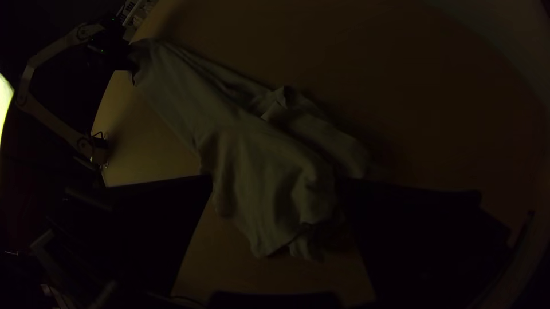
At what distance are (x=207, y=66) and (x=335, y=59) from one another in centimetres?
21.8

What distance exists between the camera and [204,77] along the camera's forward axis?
0.306 meters

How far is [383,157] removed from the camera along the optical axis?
203mm

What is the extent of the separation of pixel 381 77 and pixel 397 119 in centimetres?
5.8

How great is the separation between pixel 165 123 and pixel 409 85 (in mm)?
415

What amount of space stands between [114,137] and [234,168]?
478 millimetres

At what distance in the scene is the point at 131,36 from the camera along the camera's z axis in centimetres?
87.6

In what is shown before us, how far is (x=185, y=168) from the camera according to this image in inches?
12.00

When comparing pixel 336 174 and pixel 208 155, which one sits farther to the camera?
pixel 208 155

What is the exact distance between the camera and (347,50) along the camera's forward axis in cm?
24.2

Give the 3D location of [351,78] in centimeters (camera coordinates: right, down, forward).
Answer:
(10.0, -6.7, 23.3)

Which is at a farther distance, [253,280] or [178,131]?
[178,131]

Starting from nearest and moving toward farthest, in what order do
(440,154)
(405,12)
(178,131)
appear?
(440,154)
(405,12)
(178,131)

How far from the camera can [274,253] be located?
22.6 cm

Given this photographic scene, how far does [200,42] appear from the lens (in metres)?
0.358

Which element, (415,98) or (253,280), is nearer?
(415,98)

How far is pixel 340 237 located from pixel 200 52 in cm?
39.3

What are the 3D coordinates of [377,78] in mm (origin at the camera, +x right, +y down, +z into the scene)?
(132, -67, 220)

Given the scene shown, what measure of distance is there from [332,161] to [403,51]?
184mm

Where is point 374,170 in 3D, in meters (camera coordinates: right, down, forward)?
(0.106, 0.043, 0.186)

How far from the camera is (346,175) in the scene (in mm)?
181

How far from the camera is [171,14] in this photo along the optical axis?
458 mm

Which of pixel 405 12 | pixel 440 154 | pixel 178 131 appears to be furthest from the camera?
pixel 178 131
